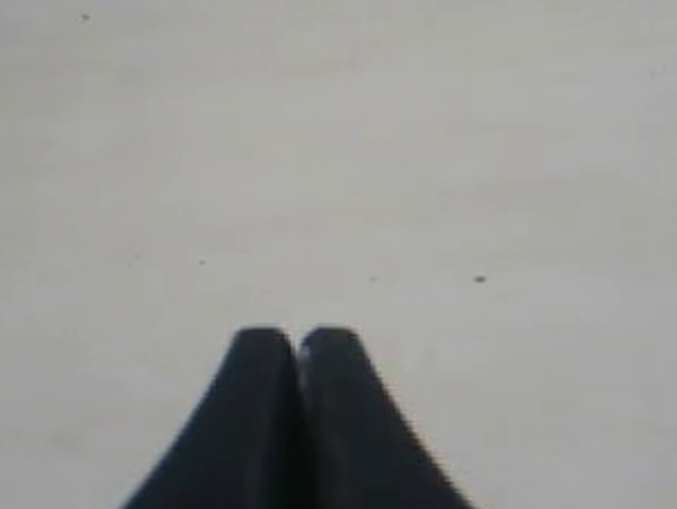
How much farther from the camera is the spot at column 94, row 148 than the spot at column 485, row 348? (in millimetres) No need to be exact. Digits only.

119

distance from camera to the spot at column 46, row 196? (in millimetres) No need to be exact. Digits only.

451

Which lies at the greater depth: the spot at column 437, row 396 or the spot at column 441, row 57?

spot at column 441, row 57

How far away does the spot at column 101, row 17 sit from the point where this was shot? (in millimetres) No need to be exact. Digits only.

562

How far from the camera would you say the spot at column 7, row 457 is? (in millimetres) No need to be exact. Digits only.

352

Quick check: how far is the spot at column 94, row 148 from the spot at column 7, row 457? (in millimetres) No need to be exact. Digits only.

159

